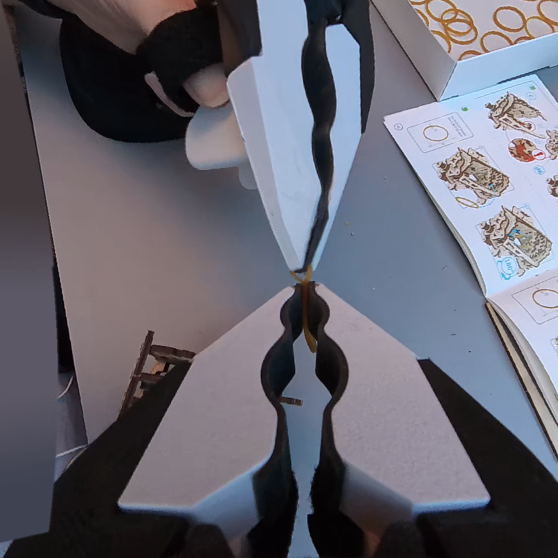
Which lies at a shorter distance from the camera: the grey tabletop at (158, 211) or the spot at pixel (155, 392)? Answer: That would be the spot at pixel (155, 392).
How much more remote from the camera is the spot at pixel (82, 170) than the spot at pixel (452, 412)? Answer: It's 0.199m farther away.
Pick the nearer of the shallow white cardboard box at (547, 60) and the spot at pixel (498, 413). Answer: The spot at pixel (498, 413) is closer.
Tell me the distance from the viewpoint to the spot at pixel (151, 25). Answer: 0.159m, roughly.
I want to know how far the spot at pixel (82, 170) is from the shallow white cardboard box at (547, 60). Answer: I'd say 0.361m.
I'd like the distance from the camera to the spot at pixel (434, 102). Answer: Depth: 0.305m.
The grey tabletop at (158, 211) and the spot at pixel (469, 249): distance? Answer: Straight line: 0.204m.
